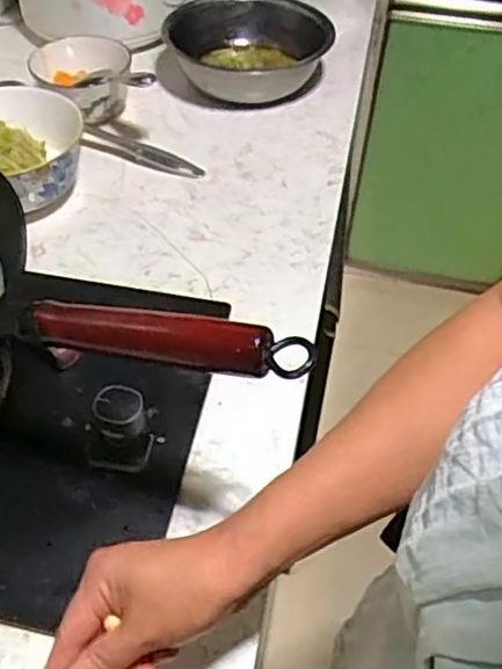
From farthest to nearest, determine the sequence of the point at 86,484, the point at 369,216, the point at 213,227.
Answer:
the point at 369,216, the point at 213,227, the point at 86,484

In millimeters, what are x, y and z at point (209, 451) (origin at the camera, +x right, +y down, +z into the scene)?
(-34, 95, 564)

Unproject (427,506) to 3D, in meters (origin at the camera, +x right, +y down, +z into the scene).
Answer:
(0.064, 0.063, 0.259)

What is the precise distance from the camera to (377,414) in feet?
1.267

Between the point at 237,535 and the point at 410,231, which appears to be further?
the point at 410,231

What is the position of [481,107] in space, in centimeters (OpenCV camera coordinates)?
(46.0, -45.5, 140.0)

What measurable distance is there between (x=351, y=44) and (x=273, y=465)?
80.3cm

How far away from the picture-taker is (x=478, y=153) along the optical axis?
1.460 m

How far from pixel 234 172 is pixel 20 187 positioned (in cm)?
25.9

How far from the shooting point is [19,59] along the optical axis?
1.026 metres

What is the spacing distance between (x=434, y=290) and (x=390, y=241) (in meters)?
0.216

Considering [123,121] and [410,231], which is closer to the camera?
[123,121]

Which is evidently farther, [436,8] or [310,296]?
[436,8]

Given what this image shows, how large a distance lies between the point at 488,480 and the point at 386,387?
16.2cm

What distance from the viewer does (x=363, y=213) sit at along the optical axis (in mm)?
1571

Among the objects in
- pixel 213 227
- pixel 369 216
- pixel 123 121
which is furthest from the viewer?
pixel 369 216

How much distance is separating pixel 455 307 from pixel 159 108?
1.116 m

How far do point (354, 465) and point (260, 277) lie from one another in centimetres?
34.5

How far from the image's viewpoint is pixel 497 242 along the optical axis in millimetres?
1632

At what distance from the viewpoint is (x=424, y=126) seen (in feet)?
4.750

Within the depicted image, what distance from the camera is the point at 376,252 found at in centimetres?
165.8

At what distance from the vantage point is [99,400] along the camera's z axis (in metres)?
0.539

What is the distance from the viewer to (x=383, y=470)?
37.6 cm
